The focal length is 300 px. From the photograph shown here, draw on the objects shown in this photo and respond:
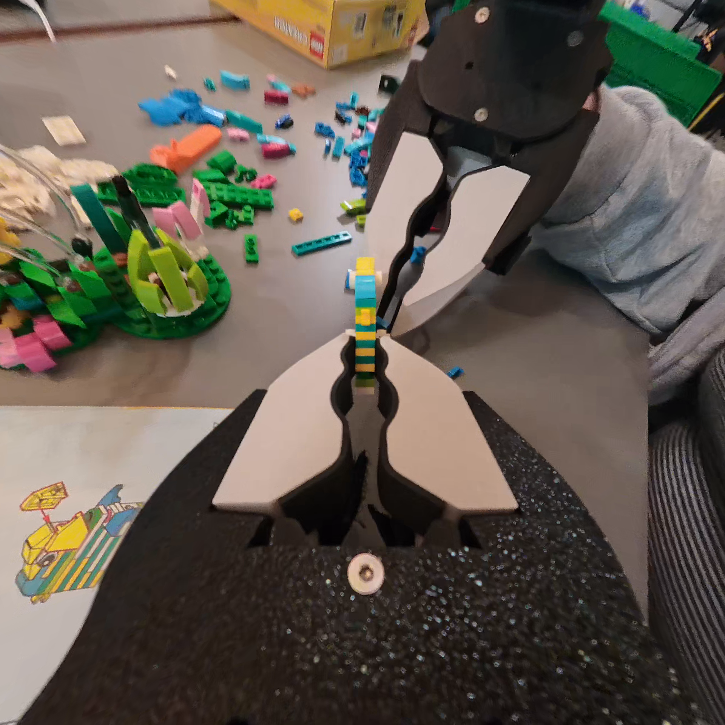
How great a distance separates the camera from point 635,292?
0.265 m

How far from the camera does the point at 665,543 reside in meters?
0.190

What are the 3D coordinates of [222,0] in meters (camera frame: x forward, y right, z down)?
(0.388, -0.178, -0.462)

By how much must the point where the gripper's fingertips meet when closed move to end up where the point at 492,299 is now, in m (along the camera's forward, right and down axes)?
(0.101, 0.104, -0.041)

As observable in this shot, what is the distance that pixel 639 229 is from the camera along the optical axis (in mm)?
228

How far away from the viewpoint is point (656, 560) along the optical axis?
190 millimetres

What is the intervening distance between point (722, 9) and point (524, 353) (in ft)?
12.151

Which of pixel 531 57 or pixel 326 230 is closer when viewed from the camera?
pixel 531 57

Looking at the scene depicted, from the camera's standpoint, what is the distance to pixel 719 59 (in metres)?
1.759

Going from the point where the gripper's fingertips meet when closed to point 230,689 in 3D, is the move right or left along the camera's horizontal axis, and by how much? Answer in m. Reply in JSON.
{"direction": "left", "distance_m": 0.017}

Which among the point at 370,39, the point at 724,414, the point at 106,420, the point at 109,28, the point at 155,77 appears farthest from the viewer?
the point at 370,39

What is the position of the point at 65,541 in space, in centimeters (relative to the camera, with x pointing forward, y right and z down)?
(11.2, -11.0, 6.6)

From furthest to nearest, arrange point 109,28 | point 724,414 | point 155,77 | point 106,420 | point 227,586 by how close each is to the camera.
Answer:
point 109,28 > point 155,77 > point 724,414 > point 106,420 > point 227,586

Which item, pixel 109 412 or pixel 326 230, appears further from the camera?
pixel 326 230

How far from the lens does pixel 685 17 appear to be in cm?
256.6

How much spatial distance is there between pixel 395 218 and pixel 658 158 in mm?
194

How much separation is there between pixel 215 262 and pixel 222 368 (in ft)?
0.239

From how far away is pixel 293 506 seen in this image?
64 millimetres

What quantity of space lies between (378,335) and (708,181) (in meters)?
0.271

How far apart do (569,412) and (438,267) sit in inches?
5.68

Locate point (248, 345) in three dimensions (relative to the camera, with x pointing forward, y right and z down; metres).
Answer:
(0.171, -0.064, -0.010)

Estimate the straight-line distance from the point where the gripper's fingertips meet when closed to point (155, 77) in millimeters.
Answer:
343

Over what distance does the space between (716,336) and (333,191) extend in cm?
32.1

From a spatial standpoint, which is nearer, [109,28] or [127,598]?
[127,598]

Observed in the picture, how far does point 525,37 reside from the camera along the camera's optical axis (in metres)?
0.128

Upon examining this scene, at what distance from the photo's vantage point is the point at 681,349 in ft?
0.804

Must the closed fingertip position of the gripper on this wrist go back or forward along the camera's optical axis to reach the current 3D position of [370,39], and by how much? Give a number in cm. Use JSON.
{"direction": "forward", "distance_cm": 27.7}
